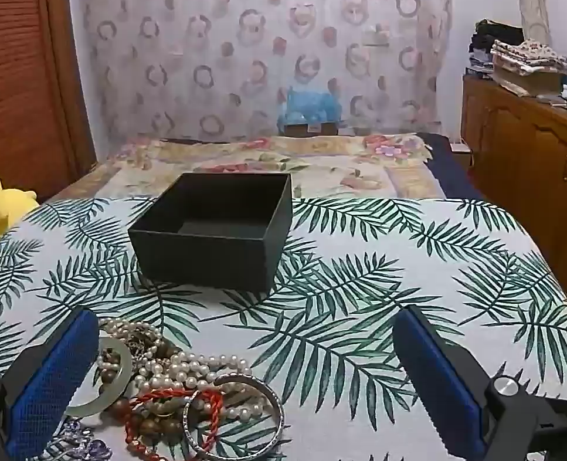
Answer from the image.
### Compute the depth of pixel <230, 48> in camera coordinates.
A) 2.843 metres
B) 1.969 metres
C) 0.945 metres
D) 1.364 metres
B) 1.969 metres

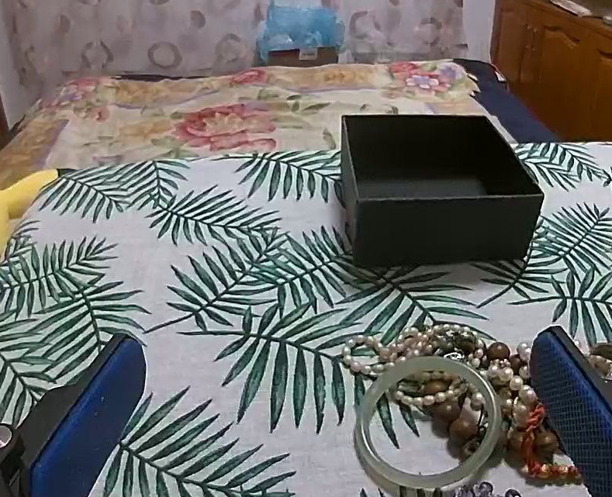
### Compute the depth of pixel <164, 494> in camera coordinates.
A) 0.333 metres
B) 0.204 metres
B) 0.204 metres

